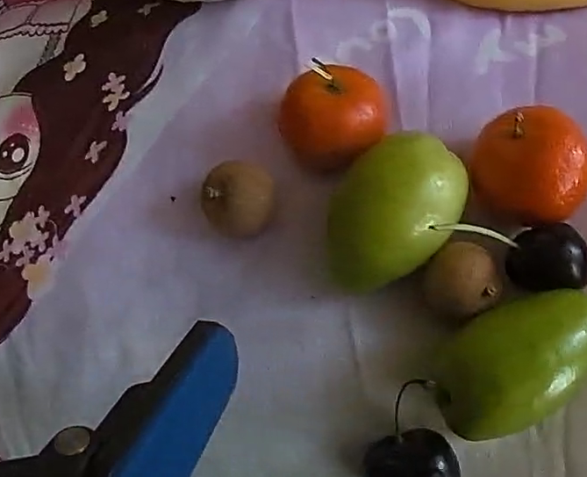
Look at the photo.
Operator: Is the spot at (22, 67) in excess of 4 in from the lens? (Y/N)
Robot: Y
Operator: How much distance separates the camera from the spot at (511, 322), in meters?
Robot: ~0.140 m
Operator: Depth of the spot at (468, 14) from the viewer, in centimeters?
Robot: ~20.4 cm
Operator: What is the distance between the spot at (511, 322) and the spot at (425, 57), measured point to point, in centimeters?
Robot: ~11.4 cm
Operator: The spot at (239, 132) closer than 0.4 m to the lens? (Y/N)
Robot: Y
